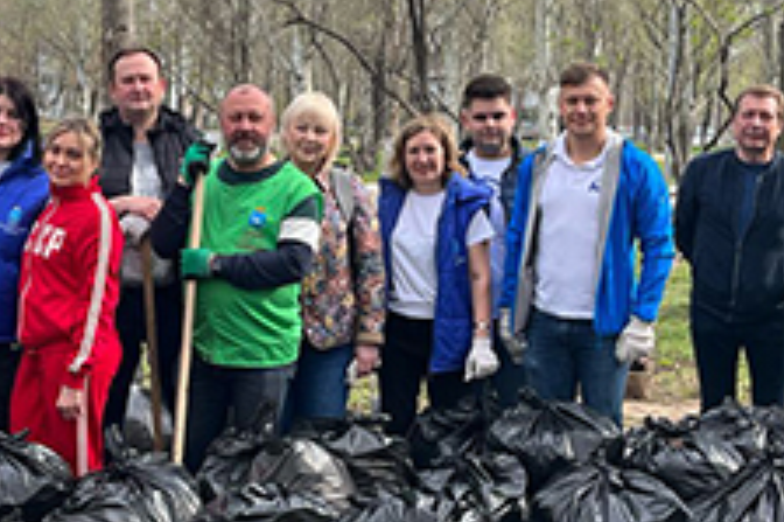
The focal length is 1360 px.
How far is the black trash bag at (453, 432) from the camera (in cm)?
466.4
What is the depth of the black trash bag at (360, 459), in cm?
419.1
